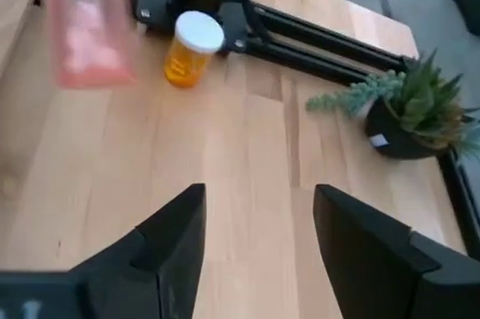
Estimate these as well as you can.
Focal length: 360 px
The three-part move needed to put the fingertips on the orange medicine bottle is 1.3 in to the left, 1.3 in up and 9.3 in forward.
